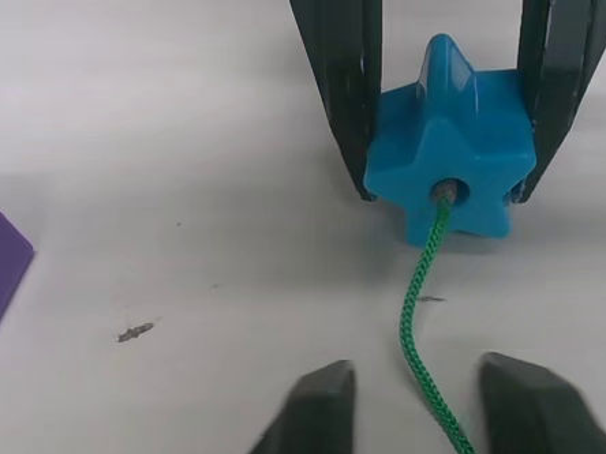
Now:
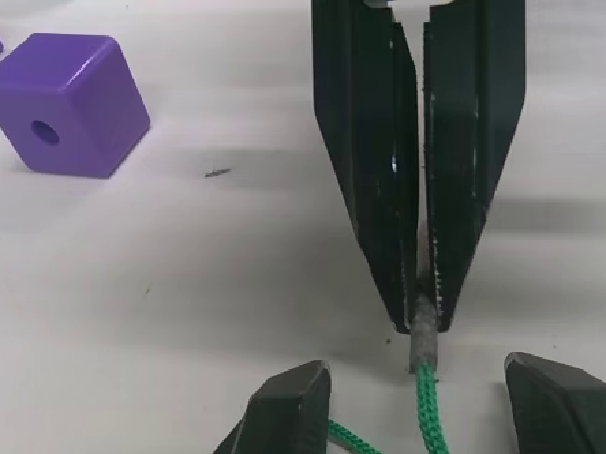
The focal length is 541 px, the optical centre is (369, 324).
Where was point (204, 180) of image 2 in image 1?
[119, 344]
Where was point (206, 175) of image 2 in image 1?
[121, 337]
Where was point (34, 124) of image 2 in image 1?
out of view
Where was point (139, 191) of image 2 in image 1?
[30, 372]
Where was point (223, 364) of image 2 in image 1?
out of view
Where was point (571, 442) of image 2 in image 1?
on the gripper
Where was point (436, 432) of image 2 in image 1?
moved
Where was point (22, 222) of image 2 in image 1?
out of view
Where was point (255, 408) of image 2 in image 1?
on the gripper
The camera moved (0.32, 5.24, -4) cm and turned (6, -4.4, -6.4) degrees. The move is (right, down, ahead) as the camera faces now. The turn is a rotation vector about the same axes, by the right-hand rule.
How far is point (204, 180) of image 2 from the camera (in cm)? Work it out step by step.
In image 1: (119, 344)
Lens distortion: small
Corrected for the turn = (119, 344) rotated by (-6, 4.4, 6.4) degrees = (163, 374)
Shift in y = 374 - 180 = 194 px
Pixels from centre = 374 - 324 = 50 px
Depth = (focal length × move down - pixels from centre × move ahead) / shift = (541 × 5.24 - 50 × (-4)) / 194 = (2834.84 - (-200)) / 194 = 3034.84 / 194 = 15.6 cm
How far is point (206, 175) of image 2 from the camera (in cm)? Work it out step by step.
In image 1: (121, 337)
Lens distortion: small
Corrected for the turn = (121, 337) rotated by (-6, 4.4, 6.4) degrees = (165, 368)
Shift in y = 368 - 175 = 193 px
Pixels from centre = 368 - 324 = 44 px
Depth = (focal length × move down - pixels from centre × move ahead) / shift = (541 × 5.24 - 44 × (-4)) / 193 = (2834.84 - (-176)) / 193 = 3010.84 / 193 = 15.6 cm
